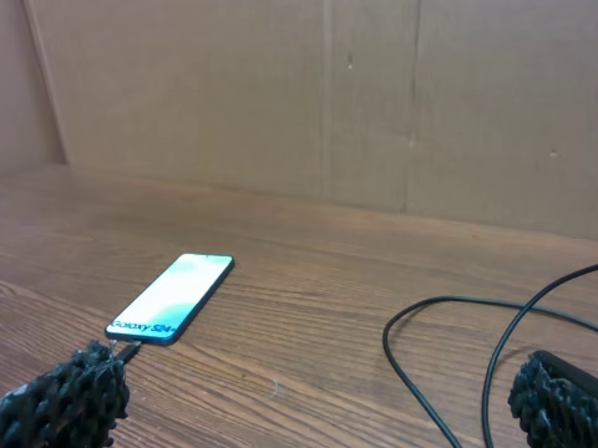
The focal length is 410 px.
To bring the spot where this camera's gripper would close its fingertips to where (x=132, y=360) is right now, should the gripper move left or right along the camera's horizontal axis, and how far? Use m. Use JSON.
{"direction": "left", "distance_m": 0.156}

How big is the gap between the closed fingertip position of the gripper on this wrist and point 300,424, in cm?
23.2

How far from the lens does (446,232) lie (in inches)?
22.15

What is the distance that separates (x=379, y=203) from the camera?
0.651 m

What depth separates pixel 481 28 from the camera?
498mm

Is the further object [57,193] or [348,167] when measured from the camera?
[57,193]

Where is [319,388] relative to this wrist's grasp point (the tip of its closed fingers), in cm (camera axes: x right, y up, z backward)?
(1.0, -9.9, -23.2)

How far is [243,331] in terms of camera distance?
40.0 cm

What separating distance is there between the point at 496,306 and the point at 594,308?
0.325 feet

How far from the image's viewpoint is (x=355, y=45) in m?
0.582

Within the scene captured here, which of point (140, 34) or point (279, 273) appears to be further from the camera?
point (140, 34)

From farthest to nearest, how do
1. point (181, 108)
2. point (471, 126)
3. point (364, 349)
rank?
point (181, 108) → point (471, 126) → point (364, 349)

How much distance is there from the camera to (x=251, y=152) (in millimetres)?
736

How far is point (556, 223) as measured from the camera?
532 millimetres

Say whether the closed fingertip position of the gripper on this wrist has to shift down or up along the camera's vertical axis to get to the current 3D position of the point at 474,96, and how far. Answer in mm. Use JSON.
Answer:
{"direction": "up", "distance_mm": 208}

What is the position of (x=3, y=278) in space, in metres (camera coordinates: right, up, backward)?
(-0.369, -0.068, -0.530)

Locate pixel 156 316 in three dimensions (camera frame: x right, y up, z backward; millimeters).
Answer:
(-144, -94, -421)

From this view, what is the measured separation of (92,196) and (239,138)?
1.022ft

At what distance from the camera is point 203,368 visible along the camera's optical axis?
0.358m

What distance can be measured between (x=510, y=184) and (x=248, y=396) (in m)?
0.445

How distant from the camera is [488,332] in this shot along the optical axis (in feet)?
1.213

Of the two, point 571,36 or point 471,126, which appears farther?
point 471,126

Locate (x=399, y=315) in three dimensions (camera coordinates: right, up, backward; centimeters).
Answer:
(10.1, -9.2, -40.0)

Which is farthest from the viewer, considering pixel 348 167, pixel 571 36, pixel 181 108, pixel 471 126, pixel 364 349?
pixel 181 108

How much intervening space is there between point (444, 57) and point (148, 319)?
0.486 m

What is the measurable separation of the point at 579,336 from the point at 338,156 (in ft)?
1.377

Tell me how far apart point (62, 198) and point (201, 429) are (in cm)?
65.1
